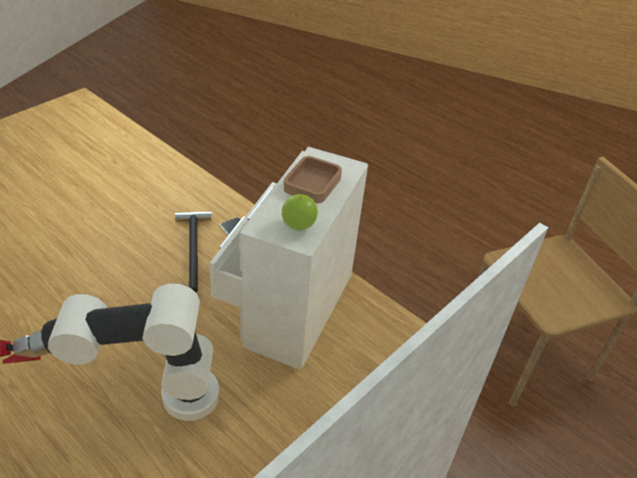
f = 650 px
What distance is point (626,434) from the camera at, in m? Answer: 2.58m.
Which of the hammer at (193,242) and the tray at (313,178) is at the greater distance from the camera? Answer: The hammer.
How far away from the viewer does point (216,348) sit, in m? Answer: 1.65m.
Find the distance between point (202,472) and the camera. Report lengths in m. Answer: 1.40m.
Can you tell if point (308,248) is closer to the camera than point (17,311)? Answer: Yes.
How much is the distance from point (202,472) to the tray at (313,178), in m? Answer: 0.71m.
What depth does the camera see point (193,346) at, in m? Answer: 1.38m.
